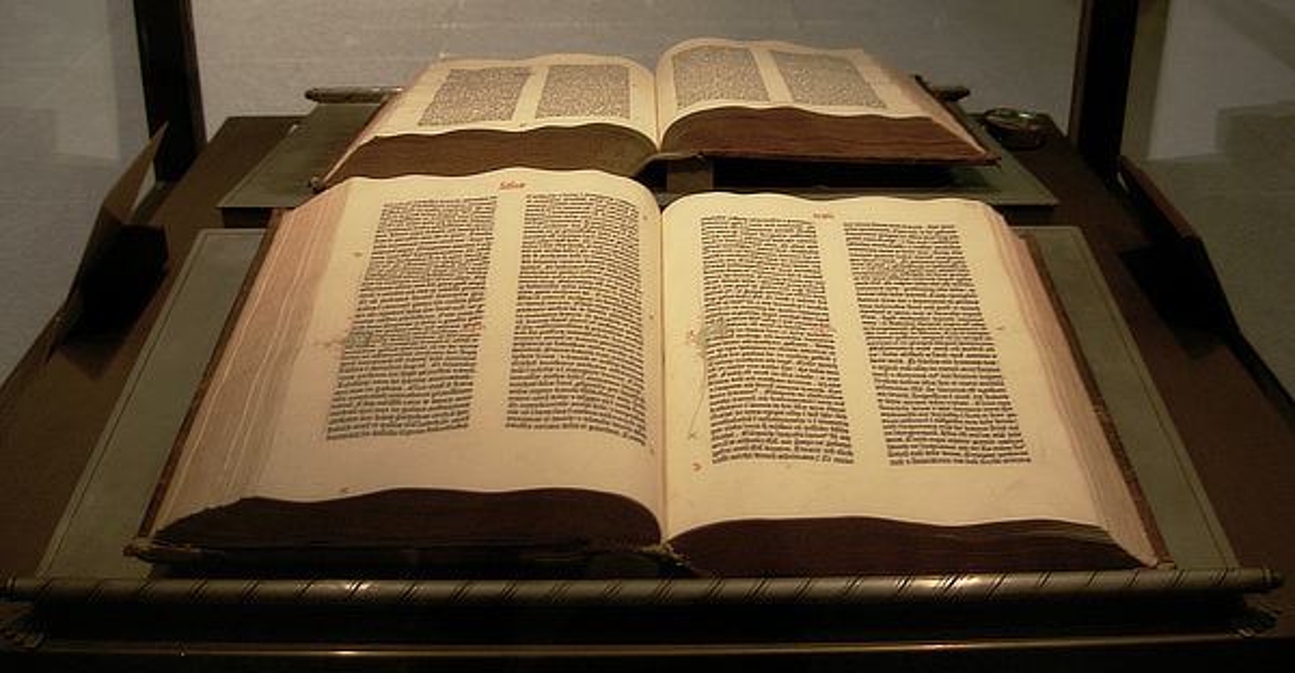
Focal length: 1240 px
Query: Does the cream colored page at (x=857, y=389) measure less than 10 cm from side to side? Answer in JSON.
Result: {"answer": false}
Query: Can I get the width of the book page at (x=478, y=341) (cm)? Answer in JSON.
Result: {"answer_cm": 31.5}
